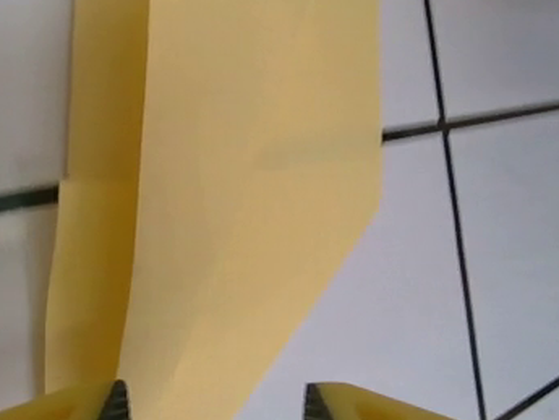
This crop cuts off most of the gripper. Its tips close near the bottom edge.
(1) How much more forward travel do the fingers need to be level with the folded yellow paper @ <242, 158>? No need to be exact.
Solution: 0.07 m
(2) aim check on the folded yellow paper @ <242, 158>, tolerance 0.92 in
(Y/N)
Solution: Y
